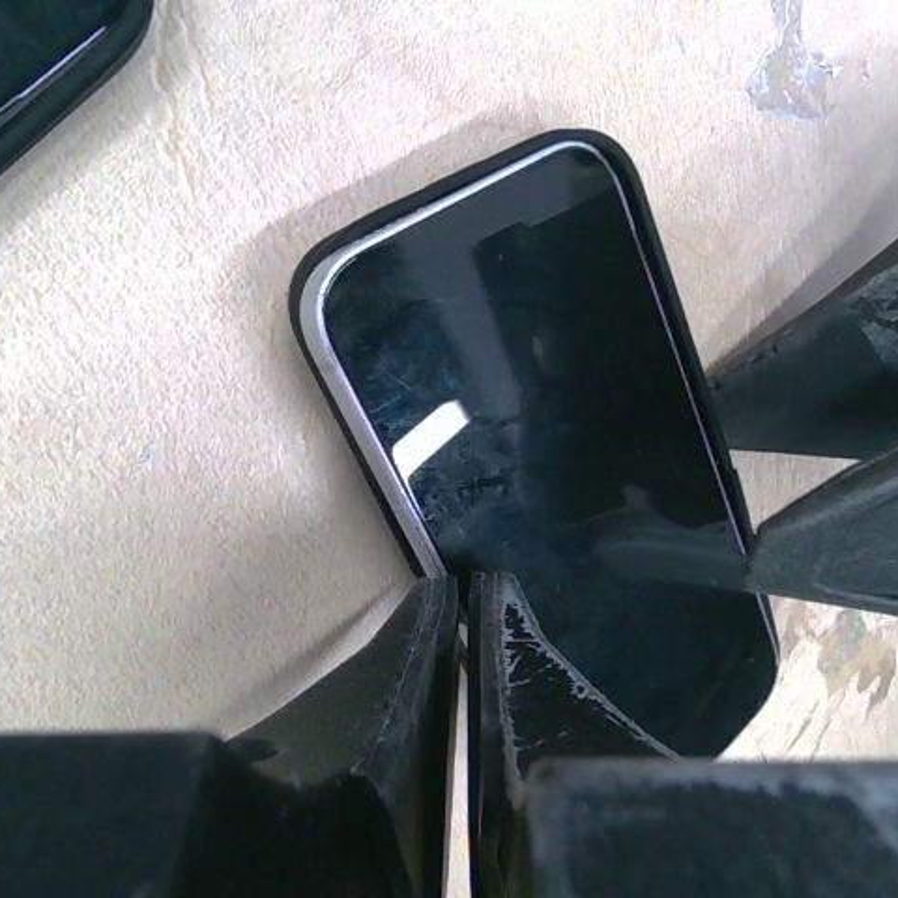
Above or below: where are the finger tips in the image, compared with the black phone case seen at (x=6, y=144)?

below

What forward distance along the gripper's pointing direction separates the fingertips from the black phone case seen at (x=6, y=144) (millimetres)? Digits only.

22

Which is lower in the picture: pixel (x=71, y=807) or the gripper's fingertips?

pixel (x=71, y=807)

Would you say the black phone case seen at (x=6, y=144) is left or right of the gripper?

left

